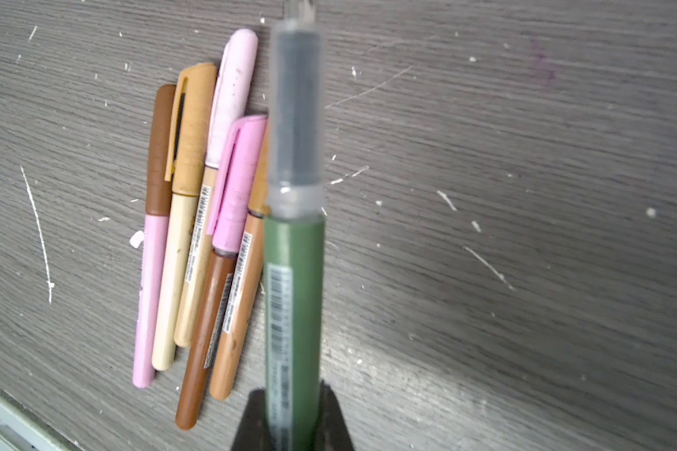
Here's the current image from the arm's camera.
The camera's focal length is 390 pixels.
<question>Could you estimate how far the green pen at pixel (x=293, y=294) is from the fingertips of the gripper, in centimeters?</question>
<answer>3.9</answer>
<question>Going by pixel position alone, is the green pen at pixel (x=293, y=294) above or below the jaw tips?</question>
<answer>above</answer>
